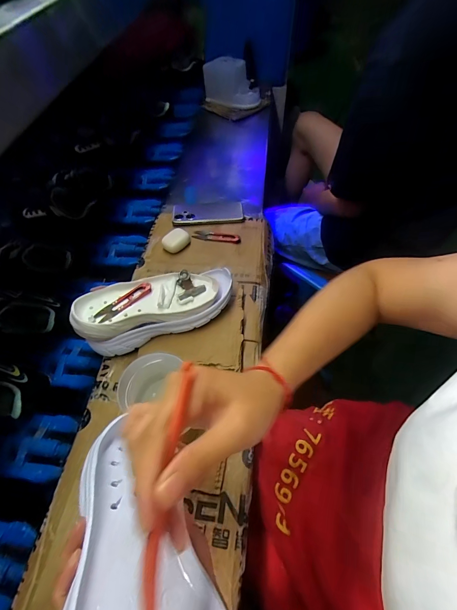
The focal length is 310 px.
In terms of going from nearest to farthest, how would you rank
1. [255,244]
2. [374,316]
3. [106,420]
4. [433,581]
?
[433,581], [374,316], [106,420], [255,244]

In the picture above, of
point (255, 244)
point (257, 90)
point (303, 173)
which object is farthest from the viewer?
point (303, 173)

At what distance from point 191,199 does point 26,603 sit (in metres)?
0.738

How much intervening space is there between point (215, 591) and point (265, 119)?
3.909 ft

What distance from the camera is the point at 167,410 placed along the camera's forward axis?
0.182 meters

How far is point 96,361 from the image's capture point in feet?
1.780

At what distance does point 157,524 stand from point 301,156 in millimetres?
1202

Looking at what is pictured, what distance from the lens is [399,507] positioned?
242 mm

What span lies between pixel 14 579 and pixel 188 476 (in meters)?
0.395

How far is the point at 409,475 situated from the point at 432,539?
42mm

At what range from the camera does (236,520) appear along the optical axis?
38.0cm

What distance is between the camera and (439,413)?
0.806 ft

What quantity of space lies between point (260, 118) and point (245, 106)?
0.068 m

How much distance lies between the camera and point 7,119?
0.821m

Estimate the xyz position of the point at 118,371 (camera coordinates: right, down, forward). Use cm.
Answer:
(-17.6, 10.7, 49.4)

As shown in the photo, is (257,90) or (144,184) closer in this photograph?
(144,184)

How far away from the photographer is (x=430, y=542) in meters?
0.212

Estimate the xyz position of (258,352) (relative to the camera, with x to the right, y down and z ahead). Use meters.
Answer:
(0.049, 0.078, 0.514)

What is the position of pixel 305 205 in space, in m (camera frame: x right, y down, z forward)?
(0.221, -0.287, 0.893)

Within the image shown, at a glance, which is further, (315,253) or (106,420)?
(315,253)

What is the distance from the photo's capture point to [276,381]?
24.3cm

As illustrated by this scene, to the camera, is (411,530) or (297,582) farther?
(297,582)

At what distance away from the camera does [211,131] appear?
105.3 cm
